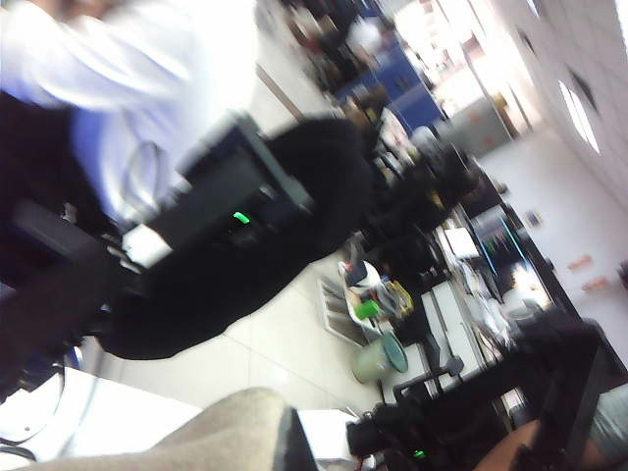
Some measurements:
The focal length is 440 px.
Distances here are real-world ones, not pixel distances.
Measure the straight-line distance from pixel <46, 158> to pixel <350, 131>.
67.2 centimetres.
Give me the range from the camera to pixel <354, 272>.
291.2 centimetres.
Range to pixel <64, 101>?
74.4 centimetres.
Under 60 centimetres from the camera, pixel <350, 131>? (yes/no)
No.
Could you figure out which of pixel <151, 166> and pixel <364, 398> is farther away?
Pixel <364, 398>.
What's the camera's distance to pixel <253, 344>?
217.8 centimetres.
